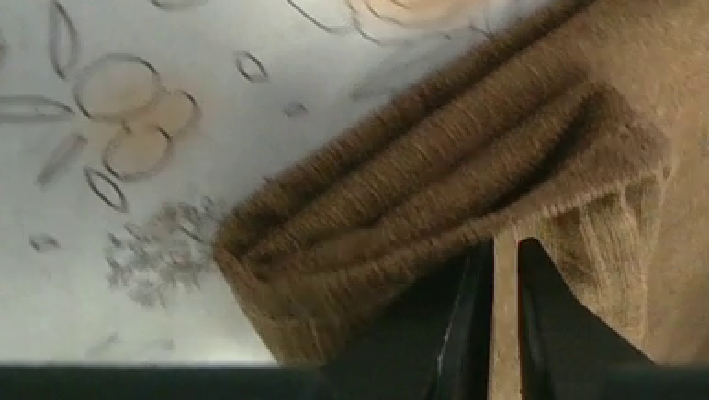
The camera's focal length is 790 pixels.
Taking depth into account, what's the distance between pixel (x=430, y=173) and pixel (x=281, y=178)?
2.4 cm.
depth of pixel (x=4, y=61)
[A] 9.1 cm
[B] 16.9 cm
[A]
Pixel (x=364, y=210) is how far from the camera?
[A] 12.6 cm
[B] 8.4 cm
[A]
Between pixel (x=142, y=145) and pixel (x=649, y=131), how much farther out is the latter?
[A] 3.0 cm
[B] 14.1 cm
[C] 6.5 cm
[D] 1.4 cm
[A]
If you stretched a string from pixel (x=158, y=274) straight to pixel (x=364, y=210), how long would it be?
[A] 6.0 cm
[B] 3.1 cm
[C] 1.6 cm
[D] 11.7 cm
[B]
